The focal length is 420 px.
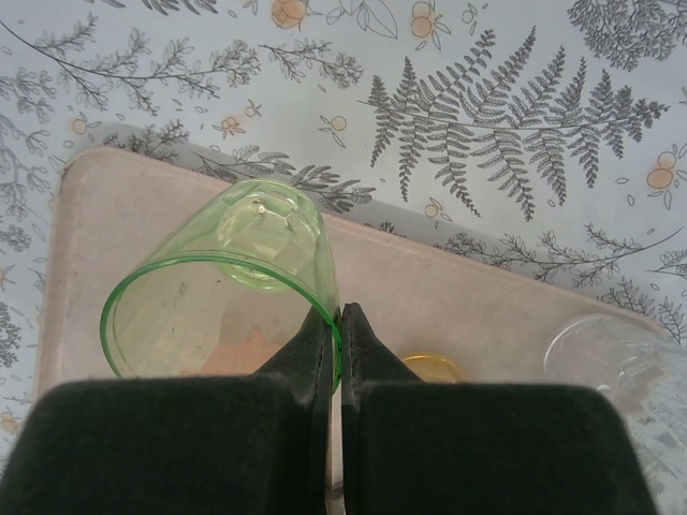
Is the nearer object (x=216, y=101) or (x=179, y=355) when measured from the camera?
(x=179, y=355)

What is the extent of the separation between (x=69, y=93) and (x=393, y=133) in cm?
19.7

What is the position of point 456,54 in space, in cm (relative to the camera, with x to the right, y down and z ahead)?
(6.0, -11.0, 22.8)

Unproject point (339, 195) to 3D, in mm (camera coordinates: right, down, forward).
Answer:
(-4, -36, 251)

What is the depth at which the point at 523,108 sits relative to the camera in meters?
0.231

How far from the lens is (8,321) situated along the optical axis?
0.296 m

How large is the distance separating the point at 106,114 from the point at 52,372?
0.614ft

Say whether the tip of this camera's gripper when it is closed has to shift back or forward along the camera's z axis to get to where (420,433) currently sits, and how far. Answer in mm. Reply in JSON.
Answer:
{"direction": "back", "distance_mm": 117}

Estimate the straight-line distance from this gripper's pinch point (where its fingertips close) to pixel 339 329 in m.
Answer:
0.034

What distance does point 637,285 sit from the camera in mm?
247

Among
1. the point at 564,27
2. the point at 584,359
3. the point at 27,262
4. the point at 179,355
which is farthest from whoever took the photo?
the point at 27,262

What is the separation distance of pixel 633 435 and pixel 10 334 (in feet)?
1.410

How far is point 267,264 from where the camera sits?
0.123 m

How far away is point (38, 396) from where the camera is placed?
30.5 cm

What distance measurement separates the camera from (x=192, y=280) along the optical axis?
0.529 feet

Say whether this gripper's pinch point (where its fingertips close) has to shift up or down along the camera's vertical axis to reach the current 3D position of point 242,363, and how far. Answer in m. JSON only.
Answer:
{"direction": "down", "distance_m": 0.022}

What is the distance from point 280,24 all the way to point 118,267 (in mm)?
181

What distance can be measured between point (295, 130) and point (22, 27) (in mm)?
173

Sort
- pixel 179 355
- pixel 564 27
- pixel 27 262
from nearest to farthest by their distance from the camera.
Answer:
1. pixel 179 355
2. pixel 564 27
3. pixel 27 262

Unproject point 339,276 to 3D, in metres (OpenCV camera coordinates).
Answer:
(-0.004, 0.013, 0.260)

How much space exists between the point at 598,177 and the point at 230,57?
21.9 centimetres

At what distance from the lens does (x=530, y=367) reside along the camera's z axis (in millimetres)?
262

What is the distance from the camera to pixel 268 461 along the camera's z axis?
33mm

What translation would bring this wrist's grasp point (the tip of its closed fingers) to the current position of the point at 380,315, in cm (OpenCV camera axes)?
(2.3, 1.8, 11.4)

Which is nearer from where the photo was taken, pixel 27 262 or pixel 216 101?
pixel 216 101

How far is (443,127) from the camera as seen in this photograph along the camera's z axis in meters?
0.237
